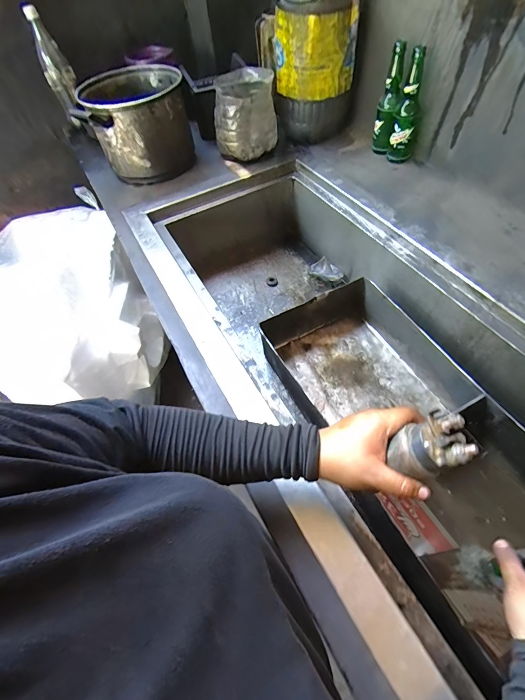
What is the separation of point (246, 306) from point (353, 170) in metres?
0.447

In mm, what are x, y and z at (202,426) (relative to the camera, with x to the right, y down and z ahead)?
(-64, 81, 352)

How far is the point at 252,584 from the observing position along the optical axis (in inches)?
8.18

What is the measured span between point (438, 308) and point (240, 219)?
1.867ft

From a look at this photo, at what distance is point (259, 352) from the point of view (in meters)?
0.807

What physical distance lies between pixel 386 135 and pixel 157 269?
0.655 m

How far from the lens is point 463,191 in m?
0.750

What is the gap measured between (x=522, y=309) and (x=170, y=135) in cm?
85.2

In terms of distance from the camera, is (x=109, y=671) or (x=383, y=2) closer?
(x=109, y=671)

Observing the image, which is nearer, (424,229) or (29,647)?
(29,647)

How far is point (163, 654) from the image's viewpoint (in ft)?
0.503

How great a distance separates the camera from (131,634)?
0.151m

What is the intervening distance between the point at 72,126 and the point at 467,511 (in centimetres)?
151.5

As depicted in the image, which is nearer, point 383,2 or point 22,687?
point 22,687

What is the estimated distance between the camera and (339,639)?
0.347 m

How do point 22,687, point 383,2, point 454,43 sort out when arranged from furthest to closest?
point 383,2, point 454,43, point 22,687

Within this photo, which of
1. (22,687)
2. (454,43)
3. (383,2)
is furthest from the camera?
(383,2)

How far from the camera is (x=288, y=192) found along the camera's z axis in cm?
93.9

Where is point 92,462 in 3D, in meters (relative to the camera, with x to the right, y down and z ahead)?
(-0.115, 0.077, 0.225)

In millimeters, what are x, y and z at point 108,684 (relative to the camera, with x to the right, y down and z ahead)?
(-63, 137, 136)

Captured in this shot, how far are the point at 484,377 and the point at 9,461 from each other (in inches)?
28.78

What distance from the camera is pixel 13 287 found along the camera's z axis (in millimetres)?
1017

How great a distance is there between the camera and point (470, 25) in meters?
0.620
